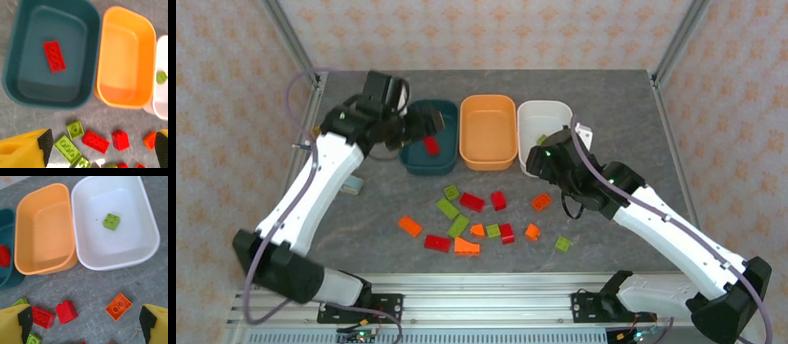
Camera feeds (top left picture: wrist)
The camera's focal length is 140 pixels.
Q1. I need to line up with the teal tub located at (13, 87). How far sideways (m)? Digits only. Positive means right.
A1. -0.175

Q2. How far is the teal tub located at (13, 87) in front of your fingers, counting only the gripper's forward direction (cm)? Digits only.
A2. 16.1

